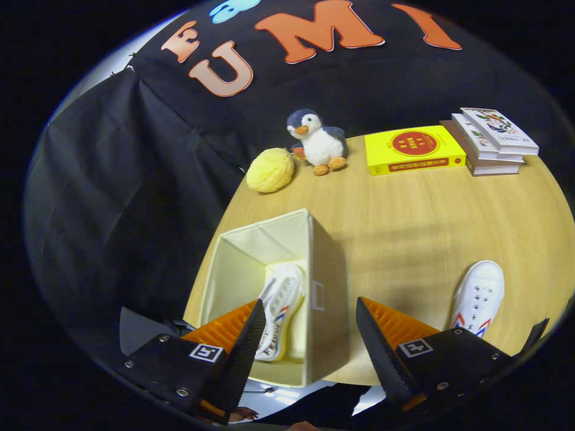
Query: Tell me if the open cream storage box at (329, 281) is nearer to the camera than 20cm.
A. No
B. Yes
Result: A
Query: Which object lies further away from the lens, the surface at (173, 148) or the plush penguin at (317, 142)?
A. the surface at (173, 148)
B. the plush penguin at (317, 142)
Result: A
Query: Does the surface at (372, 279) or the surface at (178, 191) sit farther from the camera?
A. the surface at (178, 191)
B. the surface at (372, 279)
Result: A
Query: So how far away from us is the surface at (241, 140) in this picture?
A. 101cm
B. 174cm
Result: A
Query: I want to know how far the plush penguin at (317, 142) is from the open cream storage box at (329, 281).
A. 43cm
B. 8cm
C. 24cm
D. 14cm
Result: A
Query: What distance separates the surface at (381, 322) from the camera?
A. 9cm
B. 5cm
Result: A
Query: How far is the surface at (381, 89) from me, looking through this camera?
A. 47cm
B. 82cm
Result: A
